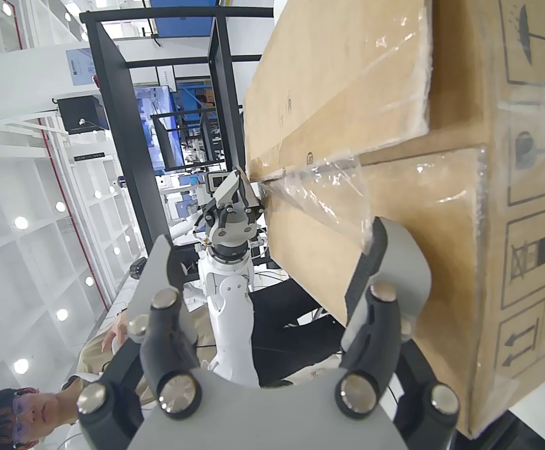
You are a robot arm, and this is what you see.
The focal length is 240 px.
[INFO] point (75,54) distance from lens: 245.3 centimeters.
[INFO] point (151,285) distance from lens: 9.3 centimeters.
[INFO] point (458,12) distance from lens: 6.1 centimeters.
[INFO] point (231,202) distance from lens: 32.3 centimeters.
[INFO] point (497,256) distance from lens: 7.4 centimeters.
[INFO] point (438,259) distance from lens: 9.0 centimeters.
